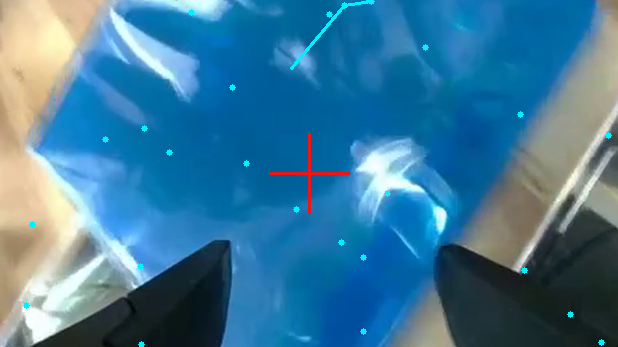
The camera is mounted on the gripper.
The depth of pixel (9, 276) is 0.229m.
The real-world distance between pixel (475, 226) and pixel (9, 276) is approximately 0.230m.
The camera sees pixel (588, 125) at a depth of 0.133m.
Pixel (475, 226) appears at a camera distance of 0.139m.
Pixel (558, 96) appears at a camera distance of 0.139m.
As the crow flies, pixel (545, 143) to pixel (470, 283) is 0.070m.
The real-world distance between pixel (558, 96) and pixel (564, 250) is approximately 0.047m.
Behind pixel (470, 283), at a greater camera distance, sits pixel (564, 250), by 0.038m.
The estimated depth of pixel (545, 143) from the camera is 0.137m.
